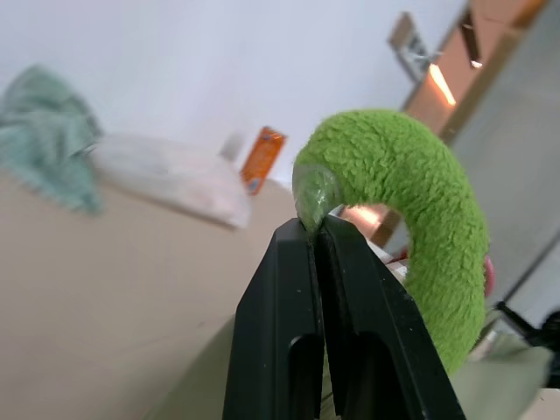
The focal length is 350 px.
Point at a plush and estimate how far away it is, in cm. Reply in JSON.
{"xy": [420, 218], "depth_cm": 9.6}
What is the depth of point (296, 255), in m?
0.07
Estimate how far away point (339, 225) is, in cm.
8.8
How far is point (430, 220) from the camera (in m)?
0.09
